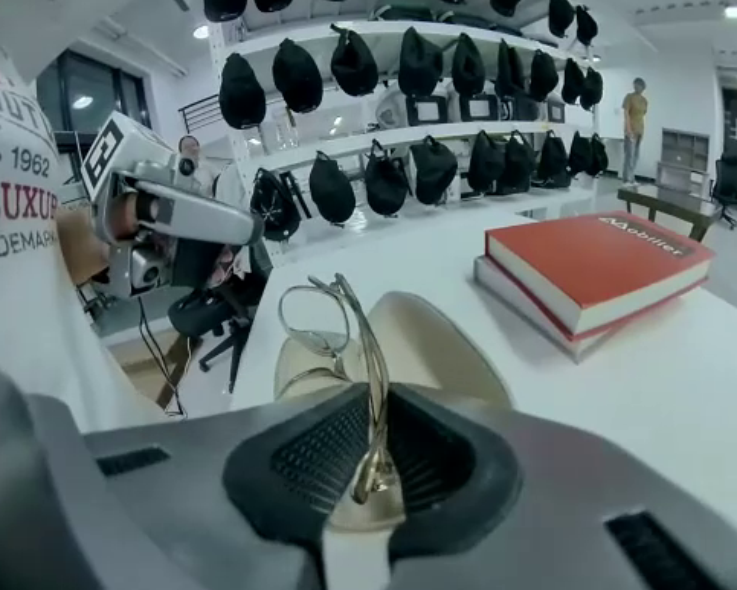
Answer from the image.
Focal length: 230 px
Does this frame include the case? Yes.
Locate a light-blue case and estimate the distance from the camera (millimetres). This photo doesn't show any light-blue case.
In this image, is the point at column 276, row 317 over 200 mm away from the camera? Yes.
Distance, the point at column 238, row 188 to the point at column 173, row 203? Straight line: 1216 mm.
